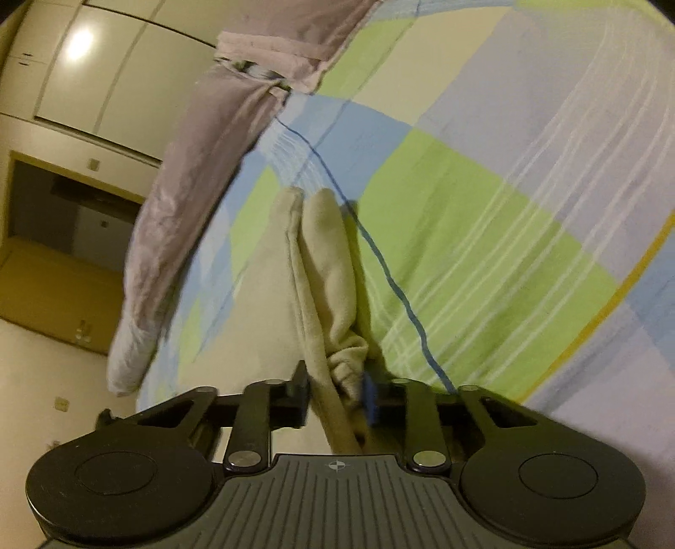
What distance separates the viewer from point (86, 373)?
5.100 feet

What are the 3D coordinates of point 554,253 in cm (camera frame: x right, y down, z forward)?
(7.9, -1.2, 9.0)

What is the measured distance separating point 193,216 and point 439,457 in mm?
698

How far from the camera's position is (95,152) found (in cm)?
156.0

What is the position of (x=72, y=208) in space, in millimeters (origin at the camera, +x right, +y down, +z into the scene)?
(-2931, -891, 2510)

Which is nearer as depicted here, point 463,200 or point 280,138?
point 463,200

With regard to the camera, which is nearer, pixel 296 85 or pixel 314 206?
pixel 314 206

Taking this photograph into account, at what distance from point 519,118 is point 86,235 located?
3.96m

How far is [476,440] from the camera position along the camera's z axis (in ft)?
0.21

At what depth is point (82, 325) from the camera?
1687 millimetres

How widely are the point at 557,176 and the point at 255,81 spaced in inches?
23.21

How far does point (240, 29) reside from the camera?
463mm

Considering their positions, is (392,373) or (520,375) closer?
(520,375)

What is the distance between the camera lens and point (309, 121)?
37.1cm

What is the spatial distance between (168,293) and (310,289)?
744mm

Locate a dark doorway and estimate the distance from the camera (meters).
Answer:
(71, 210), 2.518 meters

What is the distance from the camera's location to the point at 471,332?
11.2 cm

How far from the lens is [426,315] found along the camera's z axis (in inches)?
5.27
